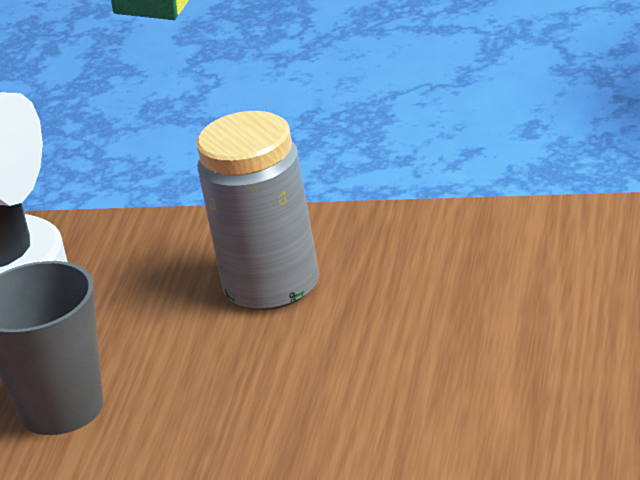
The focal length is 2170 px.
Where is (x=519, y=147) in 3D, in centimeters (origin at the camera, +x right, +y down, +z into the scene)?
(26.5, -12.3, 288.3)

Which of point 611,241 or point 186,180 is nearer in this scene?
point 611,241

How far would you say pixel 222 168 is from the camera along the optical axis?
4.721ft

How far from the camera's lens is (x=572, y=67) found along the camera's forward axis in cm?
304.5

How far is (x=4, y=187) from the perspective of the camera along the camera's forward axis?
148.5 centimetres

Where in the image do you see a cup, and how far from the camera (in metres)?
[53, 352], 1.371 metres

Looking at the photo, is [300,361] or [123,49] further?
[123,49]

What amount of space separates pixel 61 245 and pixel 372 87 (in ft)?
5.138

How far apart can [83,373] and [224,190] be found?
156 mm

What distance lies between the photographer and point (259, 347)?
146.3 centimetres

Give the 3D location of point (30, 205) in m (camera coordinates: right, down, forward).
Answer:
(-0.394, -0.047, 2.948)

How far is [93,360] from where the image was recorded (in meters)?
1.402

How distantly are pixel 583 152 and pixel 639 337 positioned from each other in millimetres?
1457

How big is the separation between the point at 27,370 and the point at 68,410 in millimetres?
44

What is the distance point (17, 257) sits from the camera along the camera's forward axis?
5.046 ft

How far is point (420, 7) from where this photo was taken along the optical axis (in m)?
3.273

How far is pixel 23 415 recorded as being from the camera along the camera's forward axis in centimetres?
141.3

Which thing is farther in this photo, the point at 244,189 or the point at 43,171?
the point at 43,171
